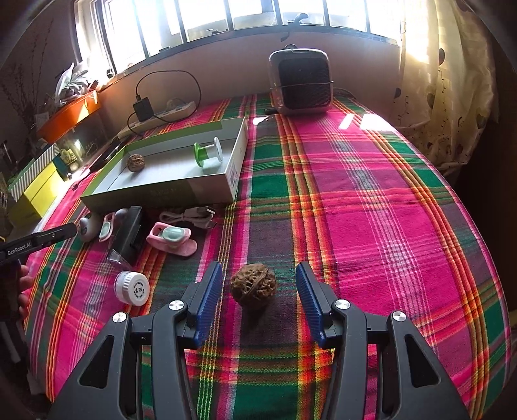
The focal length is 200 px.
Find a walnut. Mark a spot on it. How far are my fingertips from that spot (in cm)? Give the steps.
Where the fingertips would meet: at (258, 271), depth ≈ 12.9 cm
Walnut: at (254, 285), depth ≈ 11.1 cm
Ahead = object depth - fingertip depth = 11.1 - 12.9 = -1.8 cm
Right of the fingertips ≈ -0.3 cm
Down from the fingertips ≈ 0.3 cm
Distance = √(ahead² + right² + down²) = √((-1.8)² + (-0.3)² + 0.3²) = 1.8 cm
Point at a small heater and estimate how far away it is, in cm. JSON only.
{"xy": [300, 79], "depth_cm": 28.0}
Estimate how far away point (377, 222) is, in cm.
15.3
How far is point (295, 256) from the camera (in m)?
0.146
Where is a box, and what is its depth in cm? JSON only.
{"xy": [171, 155], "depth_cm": 29.6}
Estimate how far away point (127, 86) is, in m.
0.455
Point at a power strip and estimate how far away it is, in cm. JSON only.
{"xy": [182, 111], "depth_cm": 43.9}
